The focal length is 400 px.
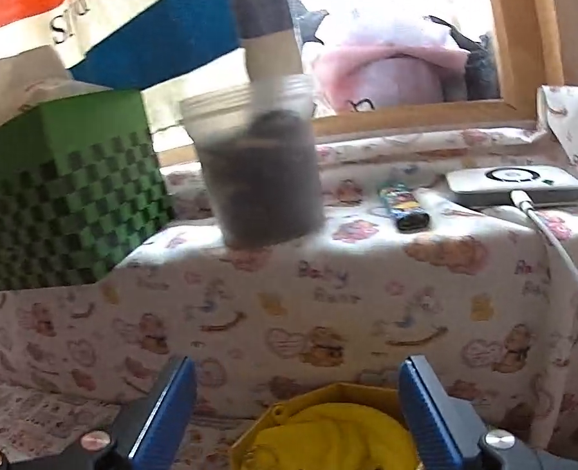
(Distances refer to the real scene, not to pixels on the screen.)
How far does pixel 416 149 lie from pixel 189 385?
26.7cm

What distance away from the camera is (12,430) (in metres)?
0.293

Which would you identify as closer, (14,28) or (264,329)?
(264,329)

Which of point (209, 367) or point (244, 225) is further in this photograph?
point (209, 367)

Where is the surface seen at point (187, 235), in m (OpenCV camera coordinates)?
(-0.079, 0.000, 0.304)

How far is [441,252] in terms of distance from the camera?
0.696 ft

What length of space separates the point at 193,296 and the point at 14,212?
0.156 meters

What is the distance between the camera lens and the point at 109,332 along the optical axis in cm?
29.8

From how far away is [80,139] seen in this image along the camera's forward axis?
0.816ft

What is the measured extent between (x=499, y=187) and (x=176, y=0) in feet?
0.836

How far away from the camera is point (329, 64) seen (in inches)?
14.84

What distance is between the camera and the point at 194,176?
14.03 inches

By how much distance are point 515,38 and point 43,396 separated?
1.985ft

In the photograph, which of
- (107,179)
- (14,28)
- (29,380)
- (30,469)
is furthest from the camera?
(29,380)

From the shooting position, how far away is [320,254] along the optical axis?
0.233 m

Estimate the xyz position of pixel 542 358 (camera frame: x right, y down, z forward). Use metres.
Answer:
(0.165, 0.078, 0.209)

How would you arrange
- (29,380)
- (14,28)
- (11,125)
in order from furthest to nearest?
(29,380) > (14,28) > (11,125)

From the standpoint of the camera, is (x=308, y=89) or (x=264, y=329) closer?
(x=308, y=89)

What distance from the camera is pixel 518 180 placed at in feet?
0.772

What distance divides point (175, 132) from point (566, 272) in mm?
323

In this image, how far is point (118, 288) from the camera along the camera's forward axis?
0.910 feet

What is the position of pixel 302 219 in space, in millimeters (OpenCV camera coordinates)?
(9, -10, 260)

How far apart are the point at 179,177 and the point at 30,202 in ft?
0.488
